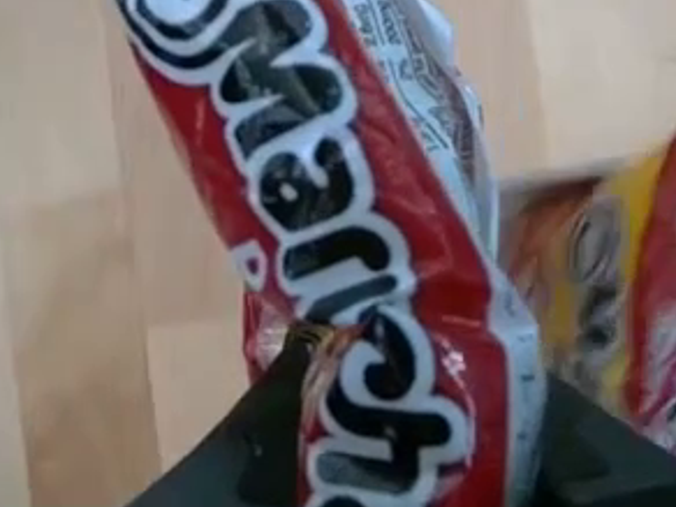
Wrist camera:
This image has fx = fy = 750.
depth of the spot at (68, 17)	26.5 cm
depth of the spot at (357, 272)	6.4 cm
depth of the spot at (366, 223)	6.4 cm
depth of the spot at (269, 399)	7.9 cm
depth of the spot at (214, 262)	25.7 cm
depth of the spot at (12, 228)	26.3 cm
